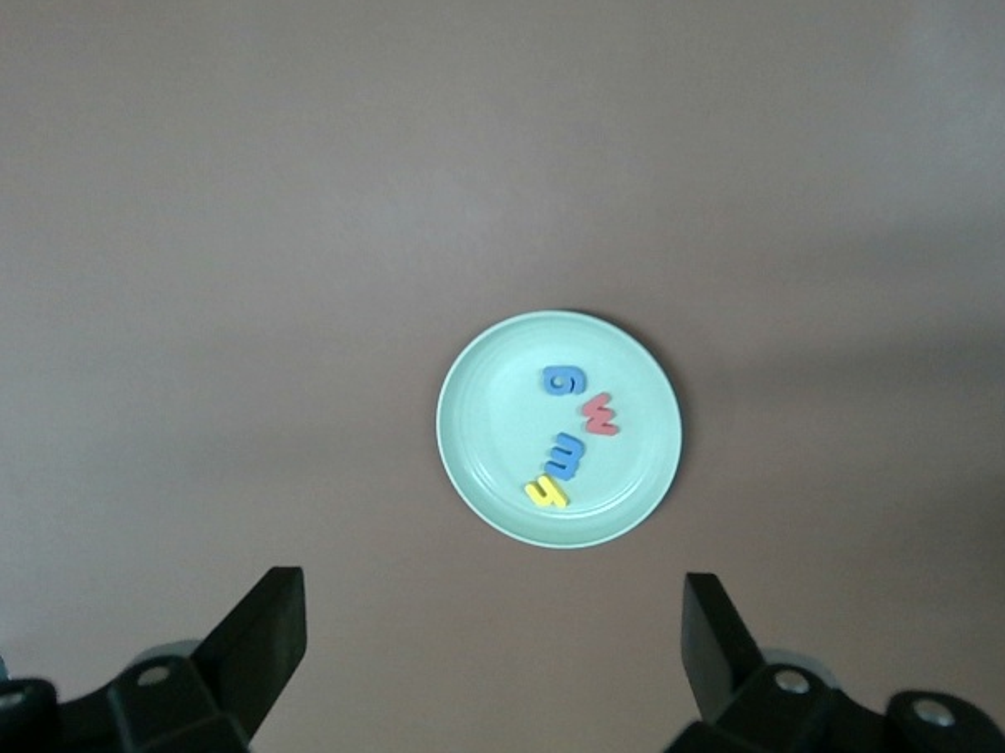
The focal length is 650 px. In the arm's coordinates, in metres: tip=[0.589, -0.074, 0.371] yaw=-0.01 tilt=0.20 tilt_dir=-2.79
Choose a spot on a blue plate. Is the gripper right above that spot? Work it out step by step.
Blue plate: at (509, 417)
Where the gripper would land: (606, 367)
Error right in the image ≈ -0.083 m
Error up in the image ≈ -0.044 m
Image right, in the arm's axes = (cos(yaw), sin(yaw)) = (cos(-0.01), sin(-0.01)) = (1.000, -0.010)
Image up, in the arm's axes = (-sin(yaw), cos(yaw)) = (0.010, 1.000)
Move = error right · image right + error up · image up = -0.083 · (1.000, -0.010) + (-0.044) · (0.010, 1.000) = (-0.083, -0.043) m
Goal = tip + move = (0.589, -0.074) + (-0.083, -0.043) = (0.506, -0.117) m
Length of the move = √((-0.083)² + (-0.043)²) = 0.093 m
Lined up (within 0.02 m)? 0.093 ≥ 0.02, so no
